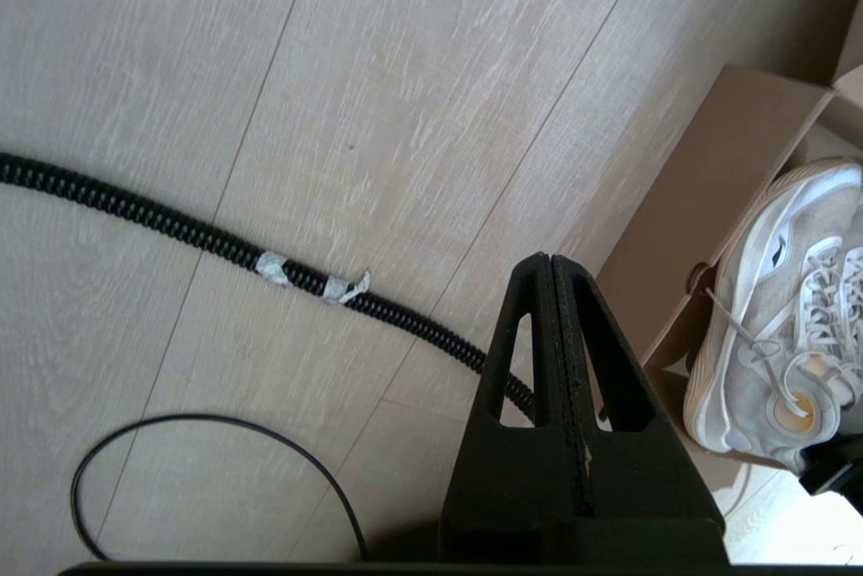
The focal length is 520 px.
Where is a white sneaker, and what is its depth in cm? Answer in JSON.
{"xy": [772, 381], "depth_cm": 45.7}
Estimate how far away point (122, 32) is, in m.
0.351
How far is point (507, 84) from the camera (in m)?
0.416
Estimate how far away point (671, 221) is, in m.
0.438
